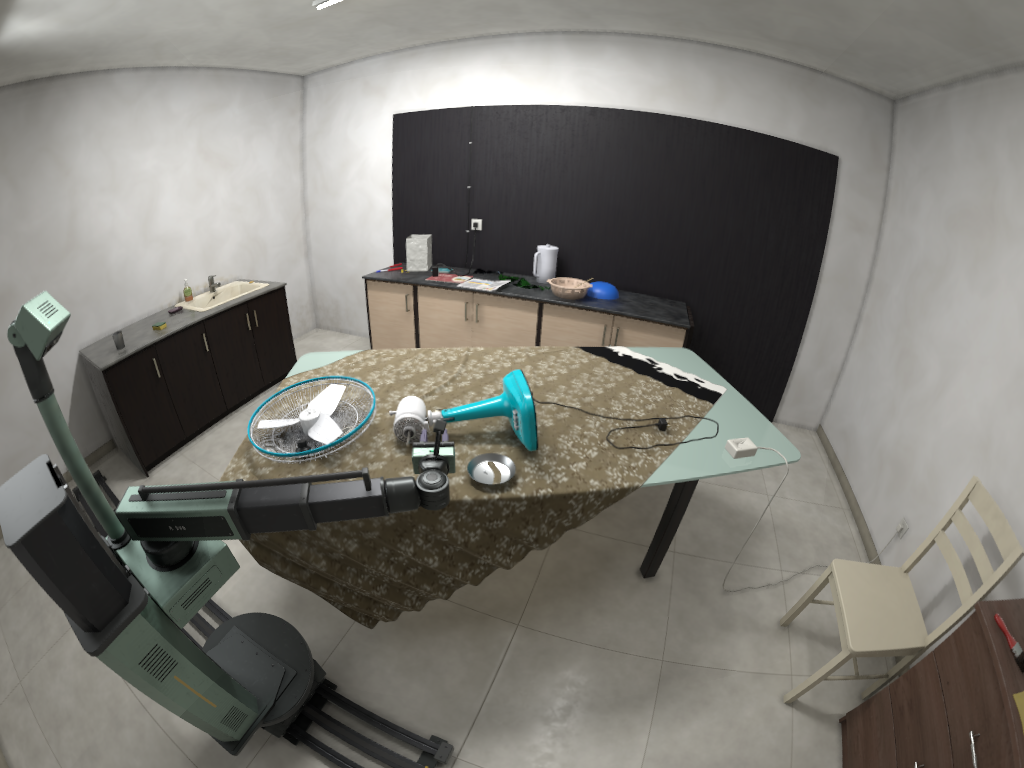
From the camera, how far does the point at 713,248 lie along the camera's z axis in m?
2.44

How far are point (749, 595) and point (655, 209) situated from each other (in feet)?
7.82

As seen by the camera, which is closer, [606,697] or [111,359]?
[606,697]

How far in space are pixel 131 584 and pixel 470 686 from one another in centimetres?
114.5

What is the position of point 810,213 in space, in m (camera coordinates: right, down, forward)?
(2.018, -1.153, 2.063)

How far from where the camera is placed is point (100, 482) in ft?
5.36

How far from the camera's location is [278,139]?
9.305 feet

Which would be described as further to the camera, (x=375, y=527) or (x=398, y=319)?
(x=398, y=319)

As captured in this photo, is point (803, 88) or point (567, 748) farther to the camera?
point (803, 88)

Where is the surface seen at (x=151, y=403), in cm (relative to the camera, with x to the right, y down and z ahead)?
(-224.1, 12.1, 182.8)

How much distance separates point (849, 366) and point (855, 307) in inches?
17.45

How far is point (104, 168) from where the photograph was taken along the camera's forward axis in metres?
1.45

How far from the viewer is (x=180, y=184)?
6.889ft

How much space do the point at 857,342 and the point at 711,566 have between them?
204.5 cm

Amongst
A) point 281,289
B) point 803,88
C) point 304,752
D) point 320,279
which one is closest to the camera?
point 304,752

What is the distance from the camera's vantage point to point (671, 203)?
2414 millimetres

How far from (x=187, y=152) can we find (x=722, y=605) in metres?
4.43

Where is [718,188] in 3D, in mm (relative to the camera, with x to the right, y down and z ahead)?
(1373, -1300, 2249)

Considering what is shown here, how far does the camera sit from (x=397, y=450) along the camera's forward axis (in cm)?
119.9

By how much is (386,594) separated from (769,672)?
154.2 centimetres

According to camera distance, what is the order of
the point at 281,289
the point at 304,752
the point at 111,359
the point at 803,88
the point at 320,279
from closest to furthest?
the point at 304,752 → the point at 111,359 → the point at 803,88 → the point at 281,289 → the point at 320,279

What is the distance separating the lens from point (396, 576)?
1128 mm

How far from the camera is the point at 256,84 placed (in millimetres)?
2350
